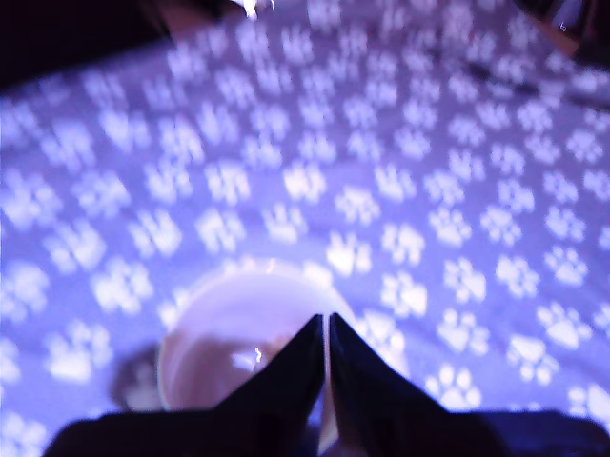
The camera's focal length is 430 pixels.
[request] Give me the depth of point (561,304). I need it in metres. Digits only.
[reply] 0.305
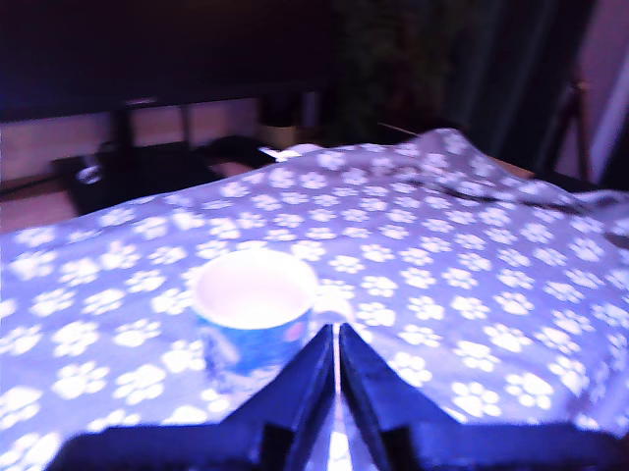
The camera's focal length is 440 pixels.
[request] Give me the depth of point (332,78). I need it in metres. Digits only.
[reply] 0.650
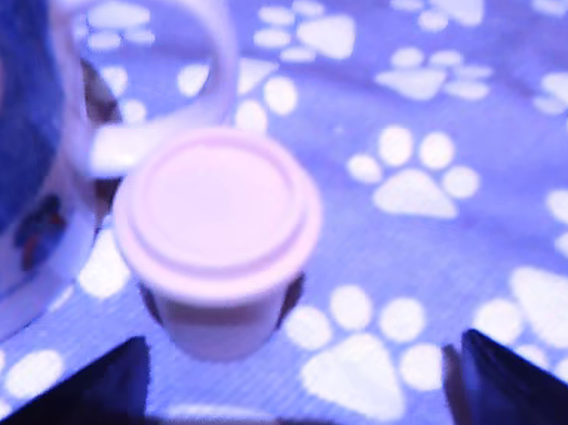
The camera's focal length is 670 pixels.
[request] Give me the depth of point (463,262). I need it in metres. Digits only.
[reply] 0.157
